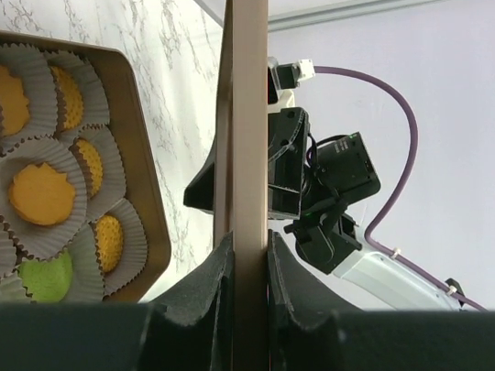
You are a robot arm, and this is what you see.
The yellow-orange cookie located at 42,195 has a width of four centimetres.
